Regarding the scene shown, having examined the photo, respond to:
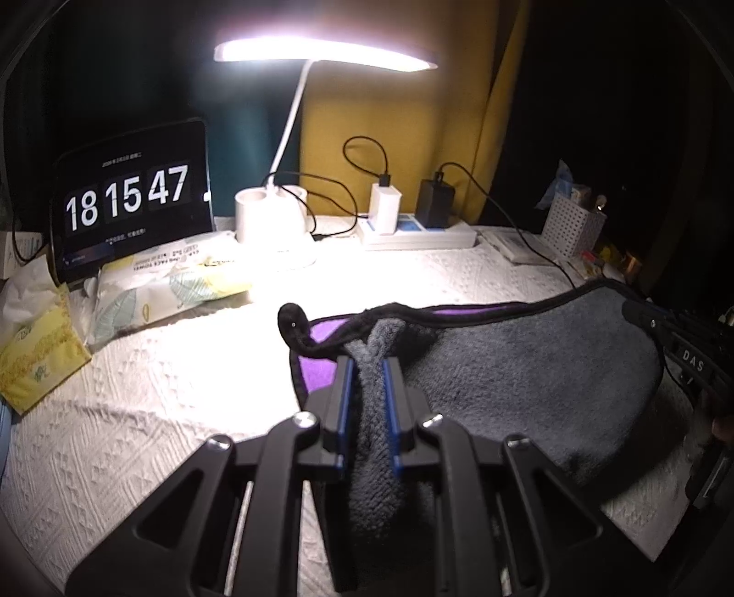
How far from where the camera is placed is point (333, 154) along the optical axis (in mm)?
363

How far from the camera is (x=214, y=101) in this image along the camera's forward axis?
263 mm

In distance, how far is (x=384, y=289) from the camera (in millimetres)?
315

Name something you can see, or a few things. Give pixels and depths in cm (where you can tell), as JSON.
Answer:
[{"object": "strip", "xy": [477, 312]}, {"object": "lit desk lamp", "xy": [275, 221], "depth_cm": 32.2}, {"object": "towel", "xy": [528, 368], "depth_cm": 13.5}, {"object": "clock tablet", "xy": [131, 198]}]

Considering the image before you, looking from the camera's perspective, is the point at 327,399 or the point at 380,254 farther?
the point at 380,254

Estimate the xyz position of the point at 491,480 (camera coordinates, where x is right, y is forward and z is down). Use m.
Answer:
(0.037, 0.063, 0.054)

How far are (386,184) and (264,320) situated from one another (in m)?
0.23

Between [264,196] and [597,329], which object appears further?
[264,196]

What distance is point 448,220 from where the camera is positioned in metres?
0.44

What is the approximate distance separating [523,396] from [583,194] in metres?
0.48

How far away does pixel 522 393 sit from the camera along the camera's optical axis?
12.4 cm

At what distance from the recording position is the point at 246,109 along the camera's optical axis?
282 mm

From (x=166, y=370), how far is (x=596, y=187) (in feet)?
2.48

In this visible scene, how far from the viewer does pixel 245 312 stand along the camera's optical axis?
10.02 inches

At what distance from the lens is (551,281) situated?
38.5cm

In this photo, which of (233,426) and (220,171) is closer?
(233,426)

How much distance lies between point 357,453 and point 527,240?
19.12 inches

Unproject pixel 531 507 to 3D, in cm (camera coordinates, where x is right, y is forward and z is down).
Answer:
(3.9, 4.3, 4.9)
